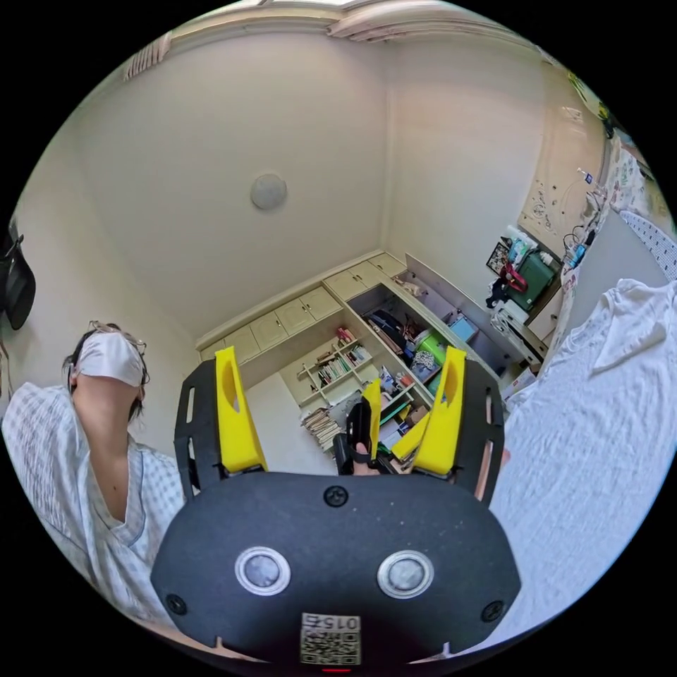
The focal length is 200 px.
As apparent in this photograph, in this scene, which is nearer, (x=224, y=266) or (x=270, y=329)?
(x=224, y=266)

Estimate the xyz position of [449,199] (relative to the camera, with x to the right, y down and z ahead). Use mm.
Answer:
(1823, -2441, 2528)

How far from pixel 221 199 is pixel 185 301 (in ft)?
5.972

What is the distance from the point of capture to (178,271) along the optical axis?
2456 millimetres

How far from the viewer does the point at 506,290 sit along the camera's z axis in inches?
83.62

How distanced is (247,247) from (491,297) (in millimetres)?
3910

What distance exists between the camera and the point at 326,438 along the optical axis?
109.68 inches

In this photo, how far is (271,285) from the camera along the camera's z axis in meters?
3.832

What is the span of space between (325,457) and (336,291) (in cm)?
324.6

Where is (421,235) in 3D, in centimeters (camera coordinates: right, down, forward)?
(163.6, -223.1, 351.5)

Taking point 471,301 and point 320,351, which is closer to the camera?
point 471,301

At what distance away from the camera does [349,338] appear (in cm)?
425.7

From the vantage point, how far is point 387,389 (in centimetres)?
340.4

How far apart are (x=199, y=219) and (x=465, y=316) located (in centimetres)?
493.8

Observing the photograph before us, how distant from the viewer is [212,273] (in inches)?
113.66

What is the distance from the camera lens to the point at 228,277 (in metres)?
3.140

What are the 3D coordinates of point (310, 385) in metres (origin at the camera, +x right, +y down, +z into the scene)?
(-0.607, 0.803, 4.004)

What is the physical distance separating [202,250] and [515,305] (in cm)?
467.0

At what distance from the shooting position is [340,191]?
10.085 ft

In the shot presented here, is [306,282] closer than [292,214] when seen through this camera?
No

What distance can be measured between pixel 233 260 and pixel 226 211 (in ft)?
2.797
